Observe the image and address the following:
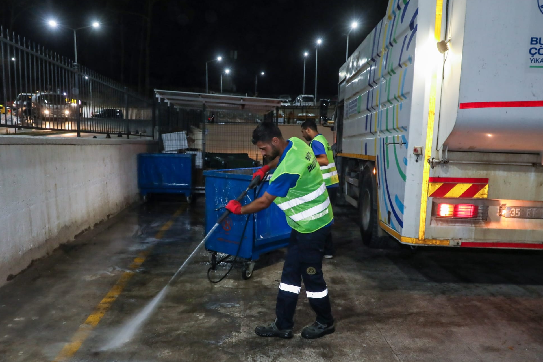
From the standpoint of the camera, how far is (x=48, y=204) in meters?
5.59

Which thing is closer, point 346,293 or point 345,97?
point 346,293

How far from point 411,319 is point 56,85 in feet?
19.8

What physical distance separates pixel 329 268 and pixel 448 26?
10.3 ft

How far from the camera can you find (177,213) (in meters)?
9.06

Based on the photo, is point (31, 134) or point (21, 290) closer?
point (21, 290)

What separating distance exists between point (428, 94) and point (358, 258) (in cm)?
257

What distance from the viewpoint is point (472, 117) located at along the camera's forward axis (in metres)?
4.00

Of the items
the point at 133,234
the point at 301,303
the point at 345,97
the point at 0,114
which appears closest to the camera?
the point at 301,303

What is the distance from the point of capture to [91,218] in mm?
7099

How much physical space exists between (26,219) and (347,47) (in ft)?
91.2

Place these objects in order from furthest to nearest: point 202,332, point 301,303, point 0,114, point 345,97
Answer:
point 345,97 → point 0,114 → point 301,303 → point 202,332

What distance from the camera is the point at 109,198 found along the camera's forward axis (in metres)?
8.08

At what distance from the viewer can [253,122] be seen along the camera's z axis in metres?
13.2

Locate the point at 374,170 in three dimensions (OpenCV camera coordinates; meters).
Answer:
(1.48, -0.16, 6.04)

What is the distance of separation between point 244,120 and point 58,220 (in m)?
8.21

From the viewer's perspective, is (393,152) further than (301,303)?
Yes

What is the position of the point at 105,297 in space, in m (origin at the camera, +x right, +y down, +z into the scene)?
(-1.71, 1.20, 4.31)

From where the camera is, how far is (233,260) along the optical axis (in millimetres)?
4889

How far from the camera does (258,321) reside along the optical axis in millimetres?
3825

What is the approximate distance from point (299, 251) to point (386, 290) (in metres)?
1.72

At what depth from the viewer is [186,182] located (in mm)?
10016

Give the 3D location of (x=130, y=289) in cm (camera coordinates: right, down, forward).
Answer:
(-153, 118, 457)
